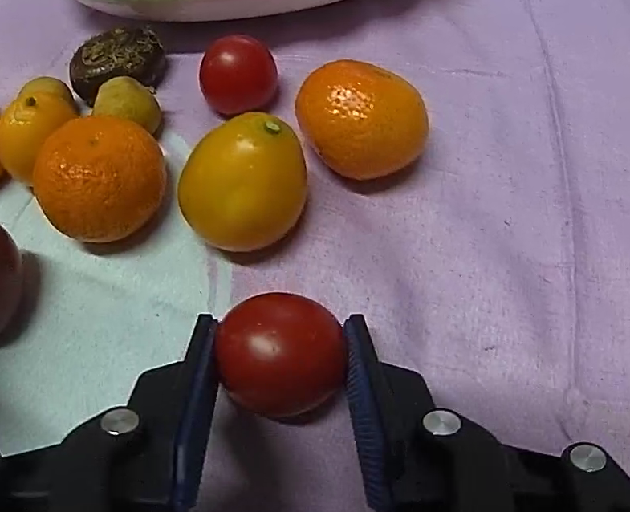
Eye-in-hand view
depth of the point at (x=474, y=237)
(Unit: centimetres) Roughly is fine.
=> 15 centimetres
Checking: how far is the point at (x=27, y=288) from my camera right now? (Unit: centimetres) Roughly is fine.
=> 15 centimetres
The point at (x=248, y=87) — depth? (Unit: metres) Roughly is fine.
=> 0.17 metres
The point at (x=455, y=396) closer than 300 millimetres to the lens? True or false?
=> True
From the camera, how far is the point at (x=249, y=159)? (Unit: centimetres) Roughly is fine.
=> 13 centimetres
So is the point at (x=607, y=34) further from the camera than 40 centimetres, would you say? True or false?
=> False
